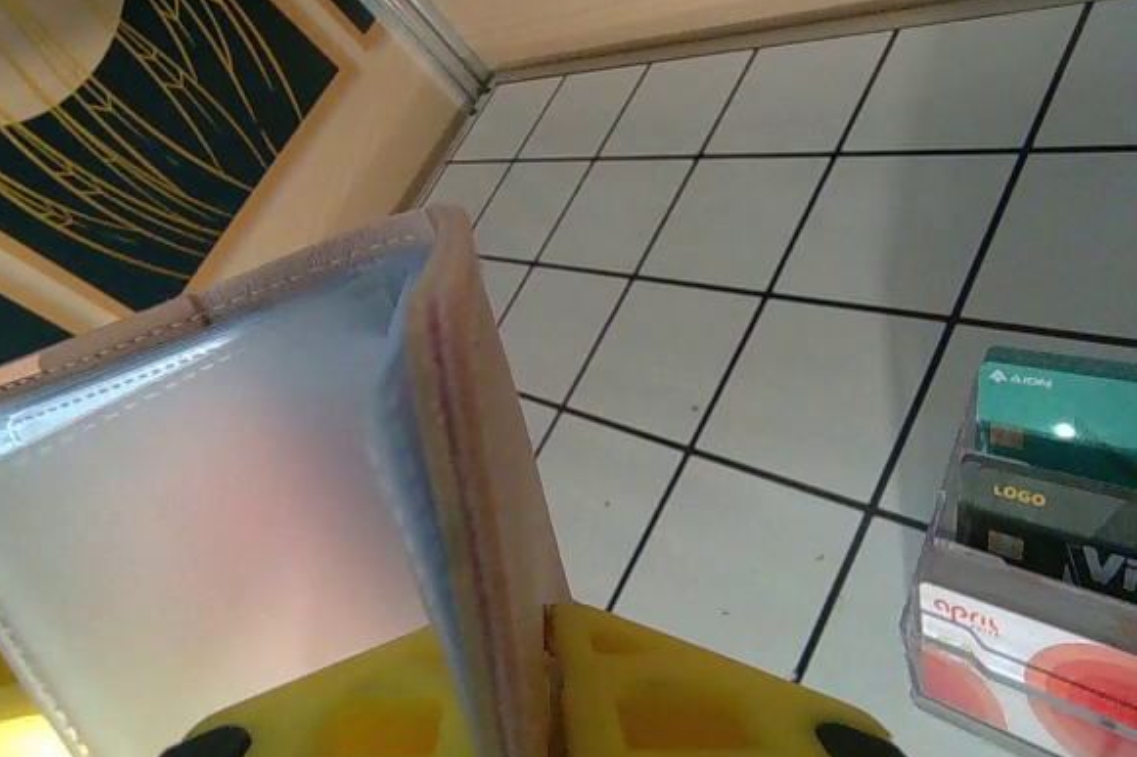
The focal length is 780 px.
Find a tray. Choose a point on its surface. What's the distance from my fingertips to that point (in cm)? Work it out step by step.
Where the fingertips would meet: at (527, 647), depth ≈ 9.3 cm
Tray: at (918, 636), depth ≈ 27.0 cm
Ahead = object depth - fingertip depth = 27.0 - 9.3 = 17.7 cm
Right of the fingertips ≈ 14.2 cm
Down from the fingertips ≈ 6.2 cm
Distance = √(ahead² + right² + down²) = √(17.7² + 14.2² + 6.2²) = 23.5 cm
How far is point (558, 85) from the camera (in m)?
0.699
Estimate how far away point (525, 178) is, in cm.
65.4
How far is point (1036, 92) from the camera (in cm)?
39.2
